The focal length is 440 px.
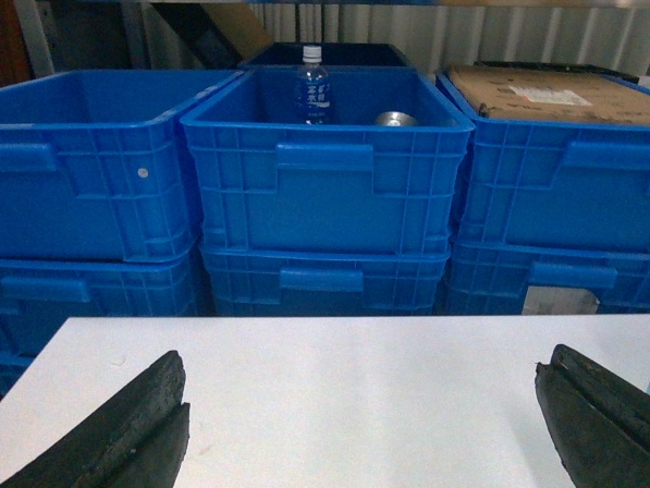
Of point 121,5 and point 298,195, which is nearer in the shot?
point 298,195

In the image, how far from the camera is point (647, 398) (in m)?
0.079

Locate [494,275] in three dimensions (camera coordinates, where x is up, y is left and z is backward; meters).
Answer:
(-0.041, -0.224, -0.578)

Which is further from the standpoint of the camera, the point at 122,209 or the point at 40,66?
the point at 40,66

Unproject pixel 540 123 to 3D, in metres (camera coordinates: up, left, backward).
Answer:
(0.132, -0.236, -0.482)

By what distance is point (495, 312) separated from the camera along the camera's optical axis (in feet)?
2.003

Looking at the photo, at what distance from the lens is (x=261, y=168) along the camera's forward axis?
19.08 inches

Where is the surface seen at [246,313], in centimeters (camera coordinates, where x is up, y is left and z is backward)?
(-9.3, 10.4, -58.7)

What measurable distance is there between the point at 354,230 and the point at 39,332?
42.4cm

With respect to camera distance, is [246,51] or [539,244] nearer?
[539,244]

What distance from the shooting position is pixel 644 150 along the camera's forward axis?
0.471 metres

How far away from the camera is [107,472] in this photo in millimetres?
69

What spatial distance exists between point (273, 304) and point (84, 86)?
0.536 metres

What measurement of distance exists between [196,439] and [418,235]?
1.046ft

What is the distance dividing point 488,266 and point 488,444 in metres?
0.265

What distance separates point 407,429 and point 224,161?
32.8 centimetres

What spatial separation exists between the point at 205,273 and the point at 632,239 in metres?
0.543

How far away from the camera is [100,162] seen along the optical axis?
1.469ft

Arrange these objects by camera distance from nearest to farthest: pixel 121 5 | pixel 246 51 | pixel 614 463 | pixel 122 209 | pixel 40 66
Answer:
1. pixel 614 463
2. pixel 122 209
3. pixel 40 66
4. pixel 121 5
5. pixel 246 51

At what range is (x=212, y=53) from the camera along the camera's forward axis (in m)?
1.220

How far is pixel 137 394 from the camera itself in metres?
0.081

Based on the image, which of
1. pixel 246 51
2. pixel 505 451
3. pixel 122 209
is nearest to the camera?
pixel 505 451

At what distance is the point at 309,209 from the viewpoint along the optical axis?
1.665 feet
